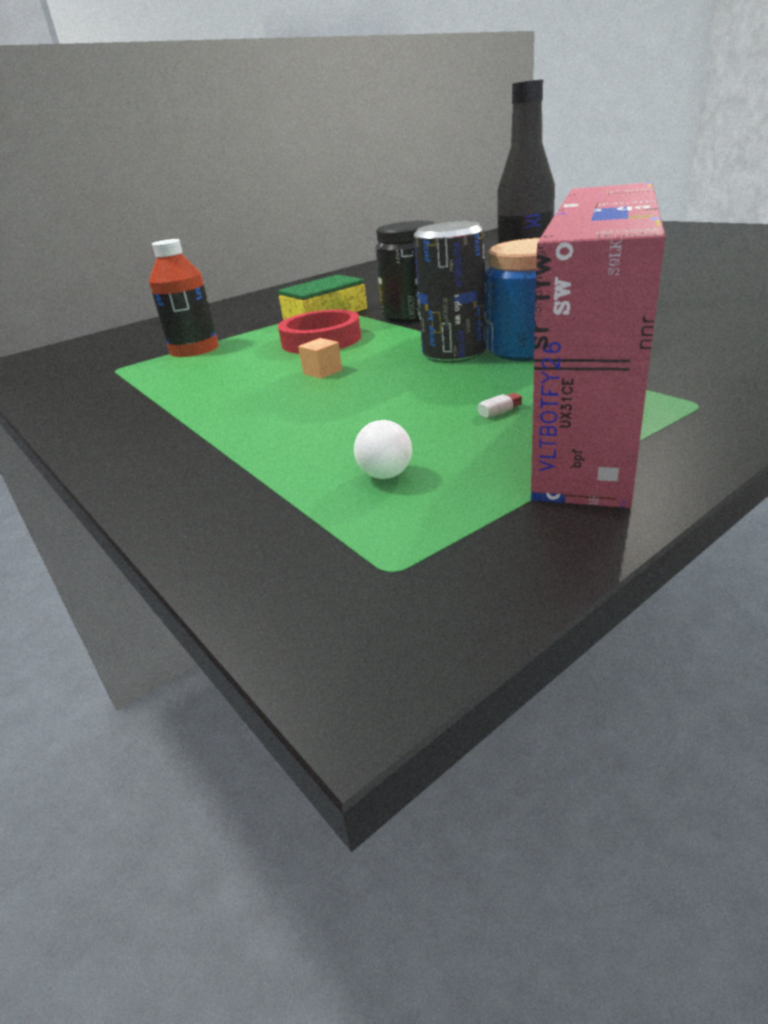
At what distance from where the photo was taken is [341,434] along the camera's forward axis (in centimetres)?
50.5

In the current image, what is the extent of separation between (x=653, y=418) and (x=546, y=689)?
76.1 cm

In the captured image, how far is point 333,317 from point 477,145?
74.8 centimetres

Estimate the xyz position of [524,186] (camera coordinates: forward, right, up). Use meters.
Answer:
(0.634, 0.143, 0.332)

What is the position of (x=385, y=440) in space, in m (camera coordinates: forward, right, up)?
(0.408, 0.001, 0.047)

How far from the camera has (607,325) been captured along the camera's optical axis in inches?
12.61

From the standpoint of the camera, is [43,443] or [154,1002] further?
[154,1002]

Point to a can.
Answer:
(451,290)

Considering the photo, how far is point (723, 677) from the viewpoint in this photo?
1.100 meters

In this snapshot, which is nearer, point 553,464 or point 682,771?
point 553,464

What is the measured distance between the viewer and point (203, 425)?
0.552 metres

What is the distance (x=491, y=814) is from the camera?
930mm

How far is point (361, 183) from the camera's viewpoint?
1.118 meters

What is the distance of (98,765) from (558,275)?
1.113 meters

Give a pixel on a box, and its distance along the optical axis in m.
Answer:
(594, 343), 0.327 m

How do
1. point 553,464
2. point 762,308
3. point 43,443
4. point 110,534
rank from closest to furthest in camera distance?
1. point 553,464
2. point 110,534
3. point 43,443
4. point 762,308

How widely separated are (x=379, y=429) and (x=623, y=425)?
0.152m

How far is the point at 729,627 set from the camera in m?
1.199

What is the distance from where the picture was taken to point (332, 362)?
628mm
